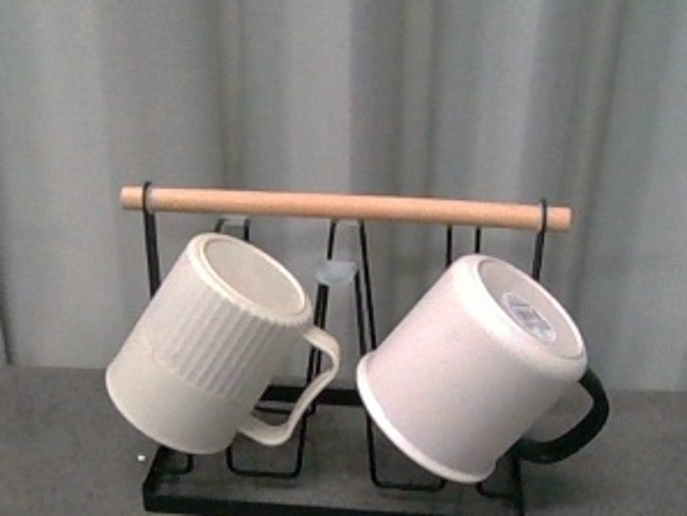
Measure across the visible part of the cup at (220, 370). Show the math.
Actual size ≈ 11.5 cm
Edge pixels: (170, 445), (287, 271)
Size in the image = sqrt((287 - 170)^2 + (445 - 271)^2) = 210 px
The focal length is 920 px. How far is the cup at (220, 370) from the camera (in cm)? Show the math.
Depth = focal length * actual size / size in the image = 920 * 11.5 / 210 = 50.4 cm
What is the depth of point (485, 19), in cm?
57.9
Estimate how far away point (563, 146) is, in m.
0.619
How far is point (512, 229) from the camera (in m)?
0.526
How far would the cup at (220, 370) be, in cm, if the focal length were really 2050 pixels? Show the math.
Depth = focal length * actual size / size in the image = 2050 * 11.5 / 210 = 112.3 cm
